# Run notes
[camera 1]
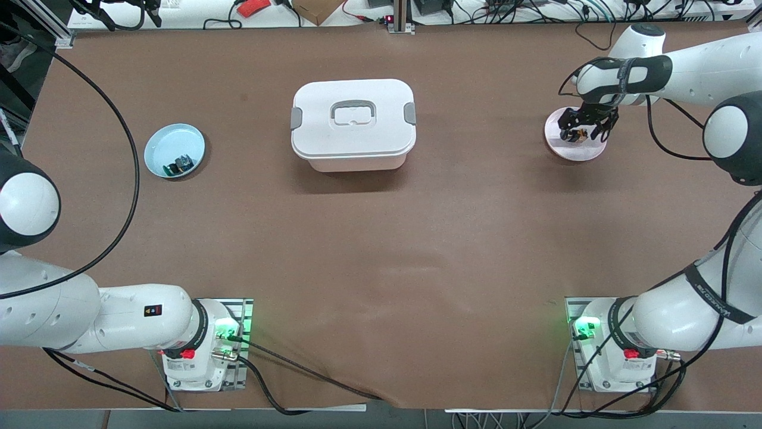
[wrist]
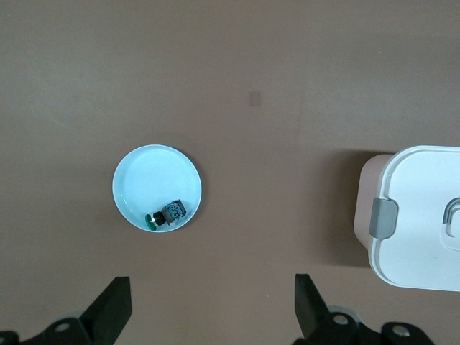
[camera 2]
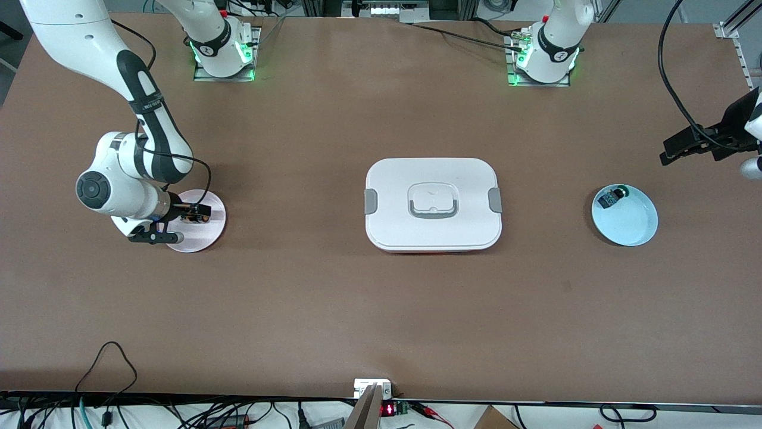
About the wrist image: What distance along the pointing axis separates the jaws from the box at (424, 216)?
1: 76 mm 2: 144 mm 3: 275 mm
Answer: 3
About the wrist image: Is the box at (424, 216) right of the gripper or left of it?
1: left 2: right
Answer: 2
